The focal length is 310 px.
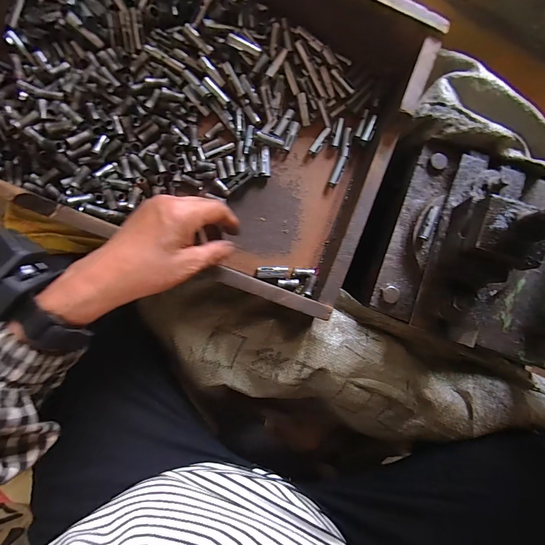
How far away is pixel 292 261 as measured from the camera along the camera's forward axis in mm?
386

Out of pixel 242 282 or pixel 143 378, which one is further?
pixel 143 378

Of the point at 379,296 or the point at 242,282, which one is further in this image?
the point at 379,296

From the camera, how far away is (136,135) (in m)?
0.356

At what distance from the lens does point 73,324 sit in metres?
0.230

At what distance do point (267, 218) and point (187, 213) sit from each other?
5.88 inches

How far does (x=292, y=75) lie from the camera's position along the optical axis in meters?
0.370

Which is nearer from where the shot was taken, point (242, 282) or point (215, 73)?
point (242, 282)

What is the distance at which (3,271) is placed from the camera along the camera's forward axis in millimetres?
218

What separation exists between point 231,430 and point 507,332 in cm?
47.8

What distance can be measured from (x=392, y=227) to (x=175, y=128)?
0.279 m

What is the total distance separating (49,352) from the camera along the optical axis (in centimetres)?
23.6

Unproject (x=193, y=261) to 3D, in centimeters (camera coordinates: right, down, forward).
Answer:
(-6.7, -0.9, 26.6)

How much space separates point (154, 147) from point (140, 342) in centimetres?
22.8

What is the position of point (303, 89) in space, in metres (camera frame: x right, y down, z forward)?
(0.038, -0.219, 0.374)

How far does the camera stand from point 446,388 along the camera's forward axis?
379 mm

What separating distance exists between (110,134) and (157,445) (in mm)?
353

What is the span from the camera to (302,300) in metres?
0.329

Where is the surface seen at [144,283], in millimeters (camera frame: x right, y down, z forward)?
(-99, 8, 240)

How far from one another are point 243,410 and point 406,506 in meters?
0.404

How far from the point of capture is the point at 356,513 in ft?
1.221
